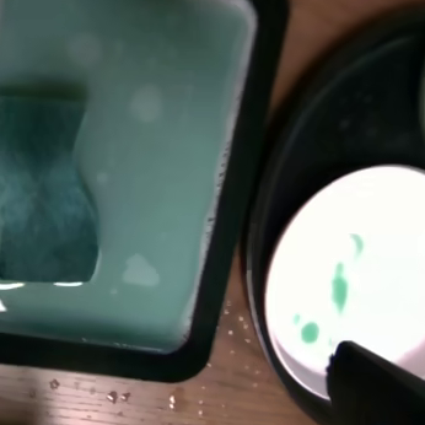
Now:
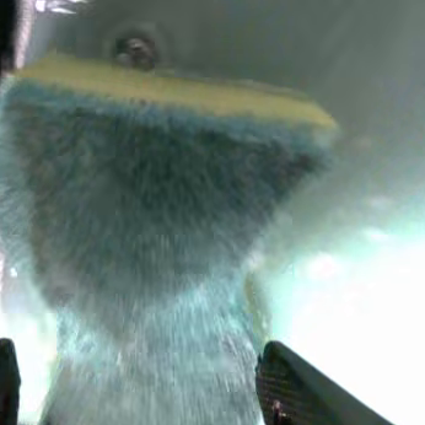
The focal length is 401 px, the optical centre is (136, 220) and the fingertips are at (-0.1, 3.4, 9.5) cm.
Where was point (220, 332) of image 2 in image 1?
[73, 194]
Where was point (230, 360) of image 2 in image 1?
[78, 206]
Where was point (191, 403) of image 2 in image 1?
[65, 227]
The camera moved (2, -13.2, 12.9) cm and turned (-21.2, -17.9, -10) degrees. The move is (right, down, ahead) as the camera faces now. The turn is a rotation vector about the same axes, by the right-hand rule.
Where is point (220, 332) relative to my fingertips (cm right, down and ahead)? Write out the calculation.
Match in image 1: (73, 194)
Lens distortion: small
Without the rotation = (73, 194) rotated by (21.2, 17.9, 10) degrees = (221, 33)
Disparity in y = 33 - 332 = -299 px
Pixels from centre = 33 - 220 = -187 px
Depth = (focal length × move down - pixels from centre × move ahead) / disparity = (401 × (-13.2) - (-187) × 12.9) / (-299) = (-5293.2 - (-2412.3)) / (-299) = -2880.9 / (-299) = 9.6 cm
Right of the camera = (x - centre x) × depth / focal length = (220 - 136) × 9.6 / 401 = 2.0 cm
Down from the camera = (y - centre y) × depth / focal length = (332 - 220) × 9.6 / 401 = 2.7 cm
Offset = (right, down, depth) - fingertips = (2.0, 2.7, 9.6) - (-0.1, 3.4, 9.5) = (2.1, -0.7, 0.1) cm
If I closed now, would that point be between the fingertips? maybe
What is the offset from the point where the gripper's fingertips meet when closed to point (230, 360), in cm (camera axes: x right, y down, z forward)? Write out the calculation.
Match in image 1: (78, 206)
Lens distortion: small
Without the rotation = (78, 206) rotated by (21.2, 17.9, 10) degrees = (223, 48)
Disparity in y = 48 - 360 = -312 px
Pixels from centre = 48 - 220 = -172 px
Depth = (focal length × move down - pixels from centre × move ahead) / disparity = (401 × (-13.2) - (-172) × 12.9) / (-312) = (-5293.2 - (-2218.8)) / (-312) = -3074.4 / (-312) = 9.9 cm
Right of the camera = (x - centre x) × depth / focal length = (230 - 136) × 9.9 / 401 = 2.3 cm
Down from the camera = (y - centre y) × depth / focal length = (360 - 220) × 9.9 / 401 = 3.5 cm
Offset = (right, down, depth) - fingertips = (2.3, 3.5, 9.9) - (-0.1, 3.4, 9.5) = (2.4, 0.1, 0.4) cm
If I closed now, would that point be between the fingertips? maybe
